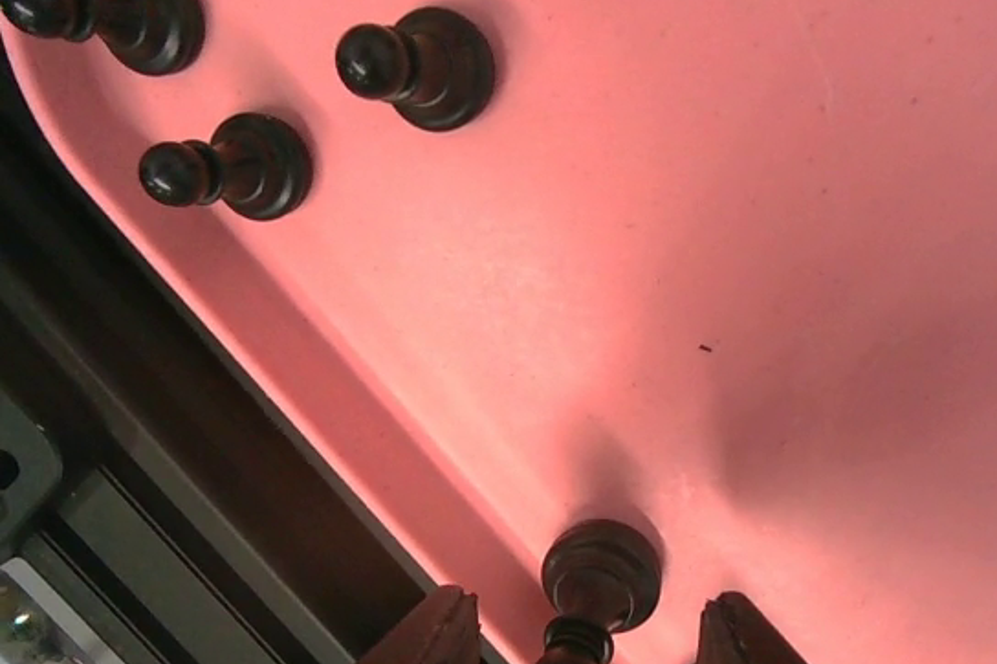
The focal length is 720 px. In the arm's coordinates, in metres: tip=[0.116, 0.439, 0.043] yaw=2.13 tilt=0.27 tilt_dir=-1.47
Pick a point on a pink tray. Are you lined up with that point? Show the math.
Pink tray: pixel (856, 166)
Going straight down, the gripper lands at: (624, 557)
Offset right in the image ≈ 0.028 m
Offset up in the image ≈ 0.058 m
Image right, in the arm's axes = (cos(yaw), sin(yaw)) = (cos(2.13), sin(2.13)) = (-0.531, 0.848)
Image up, in the arm's axes = (-sin(yaw), cos(yaw)) = (-0.848, -0.531)
Move = offset right × image right + offset up × image up = 0.028 × (-0.531, 0.848) + 0.058 × (-0.848, -0.531) = (-0.064, -0.007) m
Goal = tip + move = (0.116, 0.439) + (-0.064, -0.007) = (0.052, 0.432) m
Distance to move = √((-0.064)² + (-0.007)²) = 0.064 m
Lined up (within 0.02 m)? 0.064 ≥ 0.02, so no
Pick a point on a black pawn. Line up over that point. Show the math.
Black pawn: pixel (253, 166)
Going straight down, the gripper lands at: (624, 557)
Offset right in the image ≈ -0.055 m
Offset up in the image ≈ 0.058 m
Image right, in the arm's axes = (cos(yaw), sin(yaw)) = (cos(2.13), sin(2.13)) = (-0.531, 0.848)
Image up, in the arm's axes = (-sin(yaw), cos(yaw)) = (-0.848, -0.531)
Move = offset right × image right + offset up × image up = -0.055 × (-0.531, 0.848) + 0.058 × (-0.848, -0.531) = (-0.020, -0.077) m
Goal = tip + move = (0.116, 0.439) + (-0.020, -0.077) = (0.096, 0.362) m
Distance to move = √((-0.020)² + (-0.077)²) = 0.080 m
Lined up before moving (within 0.02 m)? 0.080 ≥ 0.02, so no
